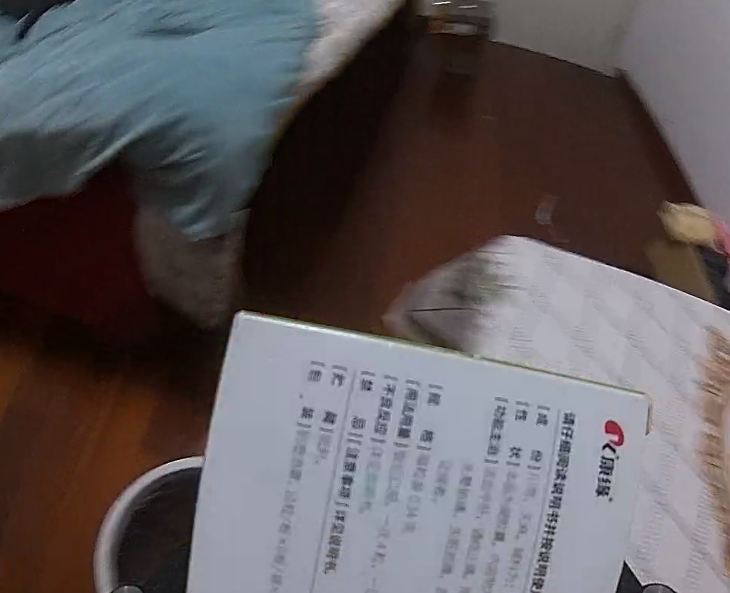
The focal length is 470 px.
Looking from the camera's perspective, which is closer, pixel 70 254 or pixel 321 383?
pixel 321 383

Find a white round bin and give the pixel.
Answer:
(144, 524)

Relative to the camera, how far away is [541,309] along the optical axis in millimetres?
438

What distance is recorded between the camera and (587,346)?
1.354 feet

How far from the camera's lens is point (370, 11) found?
1.038 metres

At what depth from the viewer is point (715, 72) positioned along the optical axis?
1.202 m

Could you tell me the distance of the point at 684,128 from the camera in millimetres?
1433

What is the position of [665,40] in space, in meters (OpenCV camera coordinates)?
(1.322, -1.261, 1.580)

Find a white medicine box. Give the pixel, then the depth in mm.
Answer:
(410, 547), 67 mm

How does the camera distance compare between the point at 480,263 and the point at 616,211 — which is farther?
the point at 616,211

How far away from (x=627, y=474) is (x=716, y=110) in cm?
178.4

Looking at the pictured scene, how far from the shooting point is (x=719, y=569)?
0.269 metres

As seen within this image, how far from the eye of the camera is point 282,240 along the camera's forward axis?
110.2 centimetres

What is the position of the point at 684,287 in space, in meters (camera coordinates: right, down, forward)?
(0.755, -0.053, 0.923)

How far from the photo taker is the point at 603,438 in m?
0.071

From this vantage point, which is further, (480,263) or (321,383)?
(480,263)

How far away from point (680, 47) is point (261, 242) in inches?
73.97

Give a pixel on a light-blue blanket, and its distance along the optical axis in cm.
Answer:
(99, 68), 50.9 cm

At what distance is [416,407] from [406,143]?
1.440 metres

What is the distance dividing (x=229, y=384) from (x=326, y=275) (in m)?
0.962
